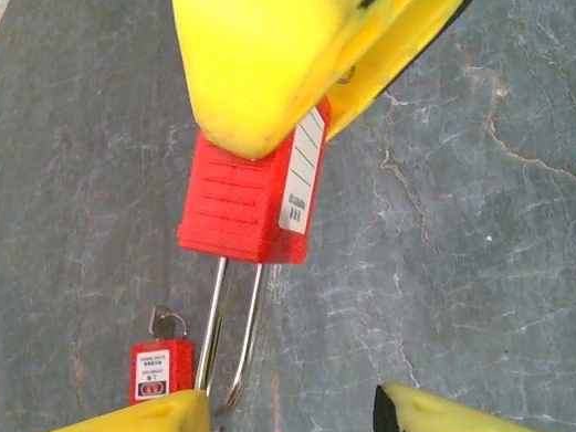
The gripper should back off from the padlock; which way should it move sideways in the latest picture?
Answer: right
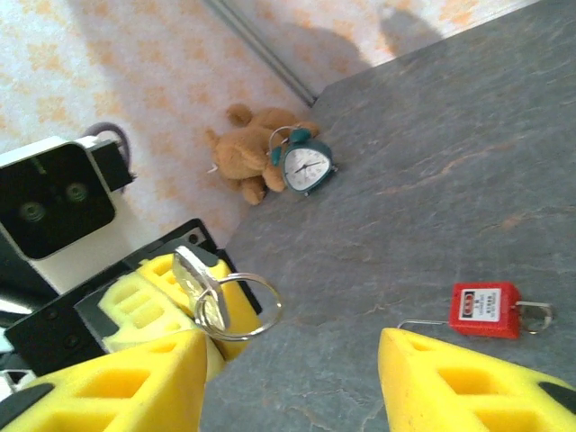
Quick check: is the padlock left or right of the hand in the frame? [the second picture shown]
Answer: right
